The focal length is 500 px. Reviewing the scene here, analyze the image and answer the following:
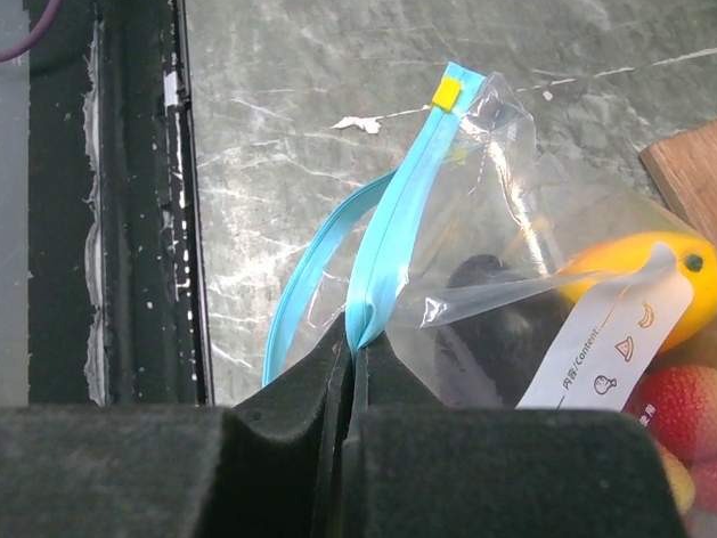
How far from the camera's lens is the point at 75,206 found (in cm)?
35.9

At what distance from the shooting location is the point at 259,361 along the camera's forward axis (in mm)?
320

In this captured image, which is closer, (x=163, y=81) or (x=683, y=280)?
(x=683, y=280)

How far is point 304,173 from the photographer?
347mm

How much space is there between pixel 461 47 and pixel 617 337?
0.856 feet

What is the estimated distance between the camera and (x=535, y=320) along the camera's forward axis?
181 millimetres

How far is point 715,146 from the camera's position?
0.983 ft

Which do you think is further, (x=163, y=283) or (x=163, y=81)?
(x=163, y=81)

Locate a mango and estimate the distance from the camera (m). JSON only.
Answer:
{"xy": [671, 246], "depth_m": 0.190}

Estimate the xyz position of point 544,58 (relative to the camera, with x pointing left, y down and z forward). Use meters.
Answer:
(-0.132, -0.149, 0.343)

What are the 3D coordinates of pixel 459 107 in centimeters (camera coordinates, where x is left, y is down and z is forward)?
(-3.8, -6.0, 18.2)

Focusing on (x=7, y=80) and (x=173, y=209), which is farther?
(x=7, y=80)

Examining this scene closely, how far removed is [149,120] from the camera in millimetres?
372

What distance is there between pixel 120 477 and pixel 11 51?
1.583 ft

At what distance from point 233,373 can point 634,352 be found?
0.236m

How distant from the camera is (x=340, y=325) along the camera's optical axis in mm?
131

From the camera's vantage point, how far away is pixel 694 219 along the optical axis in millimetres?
290
